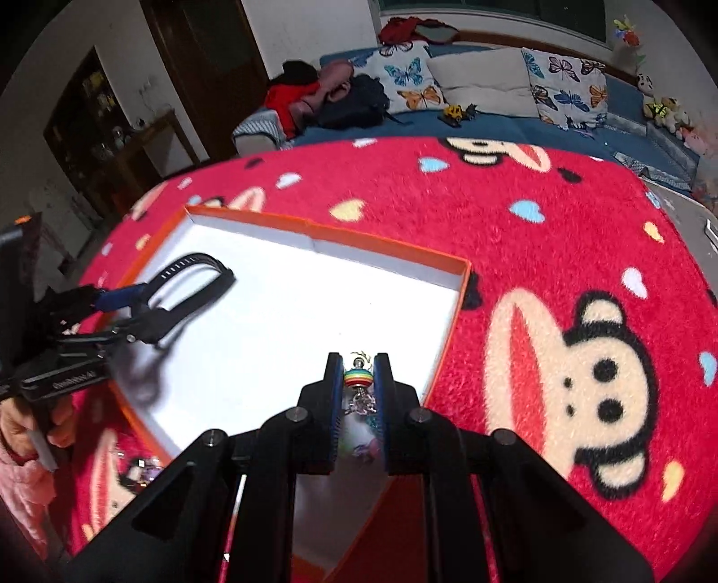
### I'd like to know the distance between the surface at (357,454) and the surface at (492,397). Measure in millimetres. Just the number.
79

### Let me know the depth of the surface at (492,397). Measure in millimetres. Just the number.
133

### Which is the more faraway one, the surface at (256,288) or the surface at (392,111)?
surface at (392,111)

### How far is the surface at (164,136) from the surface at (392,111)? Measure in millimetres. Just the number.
2218

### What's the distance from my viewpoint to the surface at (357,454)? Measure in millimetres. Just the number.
126

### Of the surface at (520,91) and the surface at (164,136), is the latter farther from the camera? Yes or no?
Yes

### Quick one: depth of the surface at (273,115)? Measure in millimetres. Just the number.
1046

